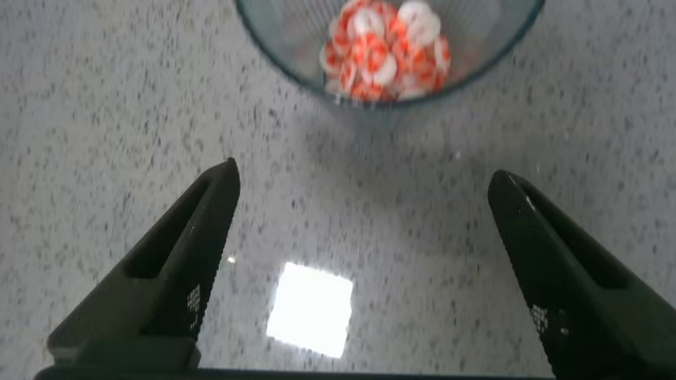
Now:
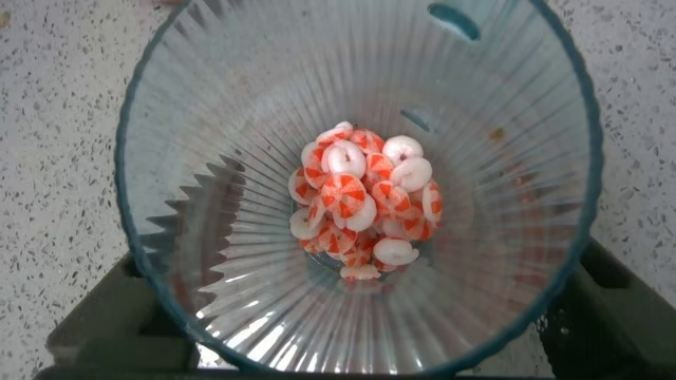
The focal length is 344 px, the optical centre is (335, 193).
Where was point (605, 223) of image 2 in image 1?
[594, 65]
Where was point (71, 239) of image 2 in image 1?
[138, 96]
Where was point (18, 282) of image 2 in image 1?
[99, 133]
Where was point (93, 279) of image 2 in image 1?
[161, 128]
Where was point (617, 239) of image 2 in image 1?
[602, 77]
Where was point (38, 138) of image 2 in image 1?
[97, 9]
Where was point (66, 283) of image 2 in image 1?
[139, 132]
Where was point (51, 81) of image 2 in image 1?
out of view
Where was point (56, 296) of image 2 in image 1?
[132, 143]
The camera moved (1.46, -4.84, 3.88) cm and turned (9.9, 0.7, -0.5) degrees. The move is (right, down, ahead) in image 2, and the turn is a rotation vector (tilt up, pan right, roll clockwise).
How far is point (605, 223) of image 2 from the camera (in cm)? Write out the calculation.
Match in image 1: (594, 65)
Lens distortion: small
Corrected for the turn = (594, 65) rotated by (-9.9, -0.7, 0.5) degrees = (577, 132)
Disparity in y = 132 - 223 = -91 px
Pixels from centre = 132 - 193 = -61 px
Depth = (focal length · move down - pixels from centre · move ahead) / disparity = (344 · (-4.84) - (-61) · 3.88) / (-91) = (-1664.96 - (-236.68)) / (-91) = -1428.28 / (-91) = 15.7 cm
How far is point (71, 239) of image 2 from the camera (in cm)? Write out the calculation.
Match in image 1: (138, 96)
Lens distortion: small
Corrected for the turn = (138, 96) rotated by (-9.9, -0.7, 0.5) degrees = (140, 156)
Disparity in y = 156 - 239 = -83 px
Pixels from centre = 156 - 193 = -37 px
Depth = (focal length · move down - pixels from centre · move ahead) / disparity = (344 · (-4.84) - (-37) · 3.88) / (-83) = (-1664.96 - (-143.56)) / (-83) = -1521.4 / (-83) = 18.3 cm
